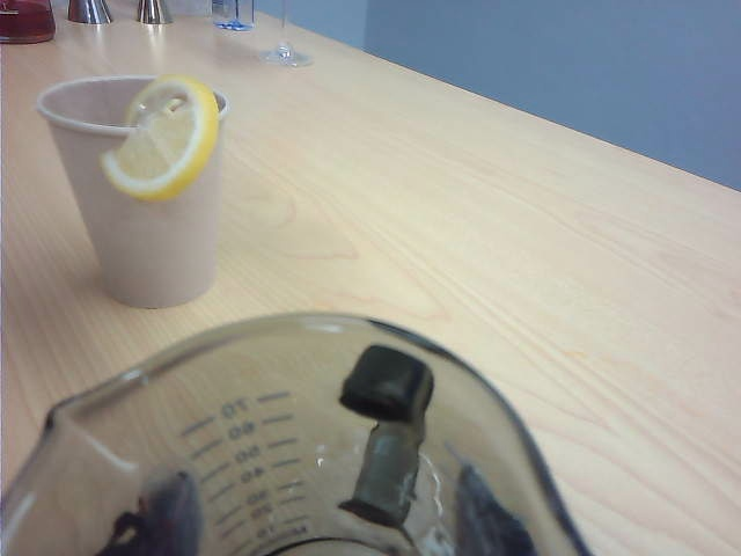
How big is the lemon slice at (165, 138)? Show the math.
True span ≈ 5.0 cm
Opposite edges: (133, 196), (197, 82)
Span in the image = √((197 - 133)² + (196 - 82)²) = 131 px
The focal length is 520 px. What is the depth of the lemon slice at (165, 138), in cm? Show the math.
Depth = focal length · true span / span in the image = 520 · 5.0 / 131 = 19.8 cm
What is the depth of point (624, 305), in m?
0.30
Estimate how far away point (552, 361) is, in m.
0.26
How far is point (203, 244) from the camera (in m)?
0.25
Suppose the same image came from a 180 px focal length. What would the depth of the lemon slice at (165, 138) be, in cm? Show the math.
Depth = focal length · true span / span in the image = 180 · 5.0 / 131 = 6.9 cm
